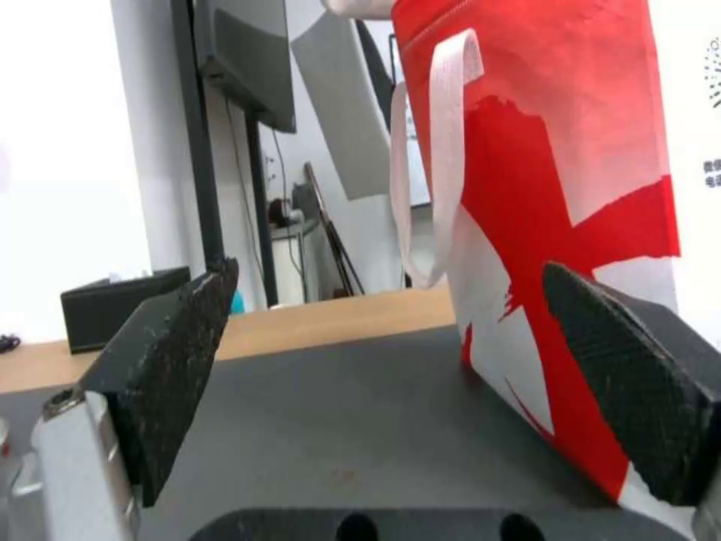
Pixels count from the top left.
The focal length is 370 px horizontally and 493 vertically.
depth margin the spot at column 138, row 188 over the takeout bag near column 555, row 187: 23 in
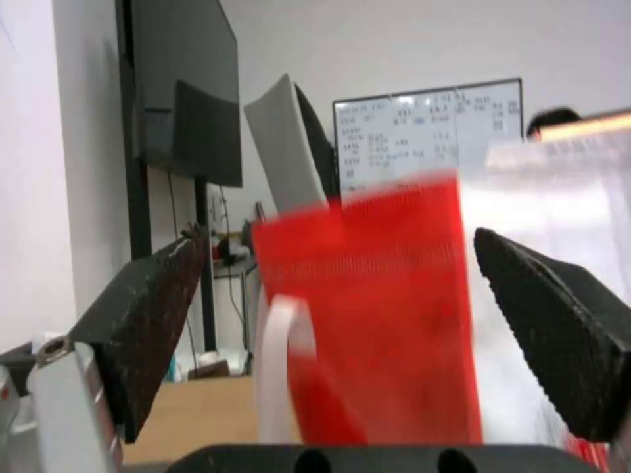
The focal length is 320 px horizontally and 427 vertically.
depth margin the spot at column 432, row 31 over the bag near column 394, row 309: 101 in
